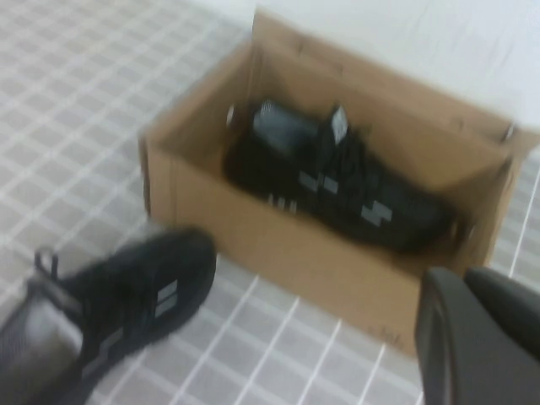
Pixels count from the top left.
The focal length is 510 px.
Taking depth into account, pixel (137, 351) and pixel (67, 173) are 225 mm apart.
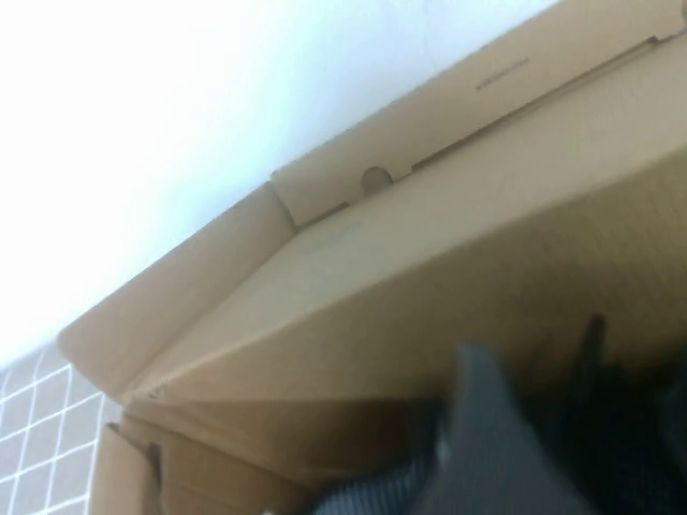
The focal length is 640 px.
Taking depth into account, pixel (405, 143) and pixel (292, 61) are 86 mm apart.
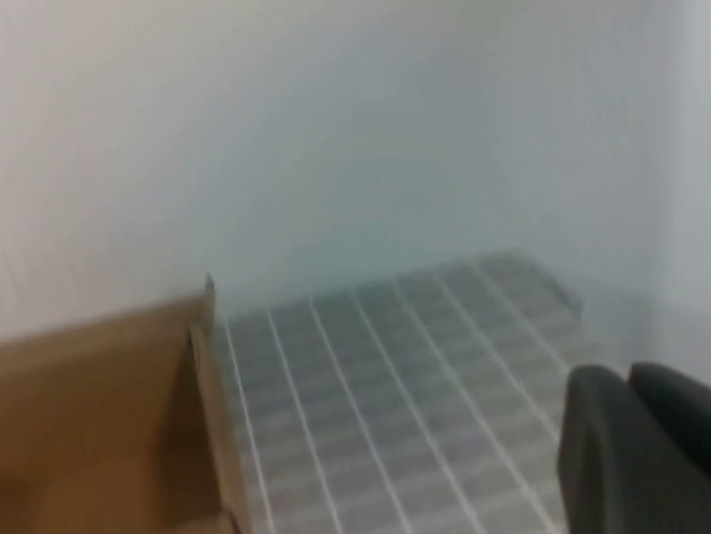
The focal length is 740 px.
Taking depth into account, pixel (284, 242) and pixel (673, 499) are 586 mm apart.
